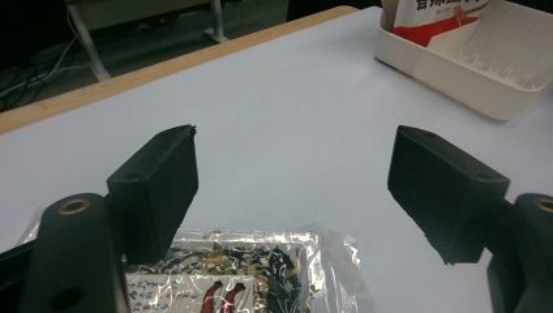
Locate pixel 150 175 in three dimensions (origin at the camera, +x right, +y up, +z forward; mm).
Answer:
(-32, -5, 72)

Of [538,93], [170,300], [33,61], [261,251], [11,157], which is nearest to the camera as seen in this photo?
[170,300]

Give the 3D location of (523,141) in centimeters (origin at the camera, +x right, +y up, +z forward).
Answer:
(29.5, 1.8, 33.4)

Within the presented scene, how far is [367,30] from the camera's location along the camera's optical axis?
0.536 meters

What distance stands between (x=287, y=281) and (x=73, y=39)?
83.30 inches

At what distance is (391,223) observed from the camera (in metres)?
0.250

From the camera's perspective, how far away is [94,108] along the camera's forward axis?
34.1 centimetres

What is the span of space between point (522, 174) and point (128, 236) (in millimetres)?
375

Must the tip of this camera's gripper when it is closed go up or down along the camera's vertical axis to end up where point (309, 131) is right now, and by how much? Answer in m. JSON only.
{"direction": "up", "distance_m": 0.025}

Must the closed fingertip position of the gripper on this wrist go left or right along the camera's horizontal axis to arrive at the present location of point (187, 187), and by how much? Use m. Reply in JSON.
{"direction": "left", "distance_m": 0.035}

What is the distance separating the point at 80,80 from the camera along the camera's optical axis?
5.050 feet

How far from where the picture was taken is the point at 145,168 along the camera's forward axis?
0.245 feet

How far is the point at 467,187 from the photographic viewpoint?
0.243 feet

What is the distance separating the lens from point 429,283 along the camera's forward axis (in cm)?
21.5

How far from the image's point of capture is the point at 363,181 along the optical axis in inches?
11.05

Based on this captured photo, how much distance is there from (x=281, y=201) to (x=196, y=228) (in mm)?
78

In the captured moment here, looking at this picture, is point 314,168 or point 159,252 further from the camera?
point 314,168

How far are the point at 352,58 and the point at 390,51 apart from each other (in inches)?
2.34

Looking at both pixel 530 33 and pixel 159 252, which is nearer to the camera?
pixel 159 252

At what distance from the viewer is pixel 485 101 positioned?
0.347 metres

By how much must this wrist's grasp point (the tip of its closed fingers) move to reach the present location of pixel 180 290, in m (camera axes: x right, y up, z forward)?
(-0.070, -0.095, 0.083)

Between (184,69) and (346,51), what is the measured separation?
26.3 centimetres

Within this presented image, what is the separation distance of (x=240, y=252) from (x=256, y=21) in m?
2.264

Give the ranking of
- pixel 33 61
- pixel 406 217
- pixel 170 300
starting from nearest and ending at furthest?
pixel 170 300
pixel 406 217
pixel 33 61

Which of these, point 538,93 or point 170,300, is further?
point 538,93

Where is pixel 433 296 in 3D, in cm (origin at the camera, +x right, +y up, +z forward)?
(11.7, -10.4, 20.9)

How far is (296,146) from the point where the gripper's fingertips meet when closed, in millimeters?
204
